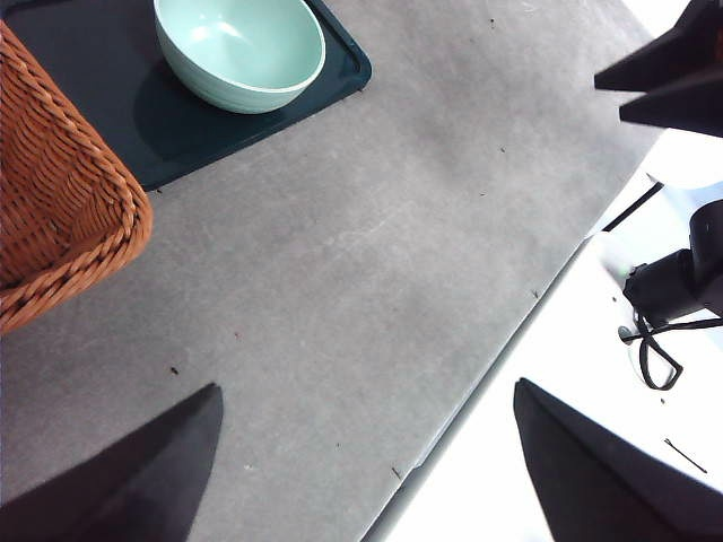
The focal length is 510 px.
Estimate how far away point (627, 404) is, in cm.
47.1
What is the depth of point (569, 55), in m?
0.685
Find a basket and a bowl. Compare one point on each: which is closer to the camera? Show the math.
Basket: pixel (62, 216), depth ≈ 29.7 cm
Bowl: pixel (240, 47), depth ≈ 42.3 cm
Comparison: 29.7 < 42.3
Closer: basket
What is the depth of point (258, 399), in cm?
32.5
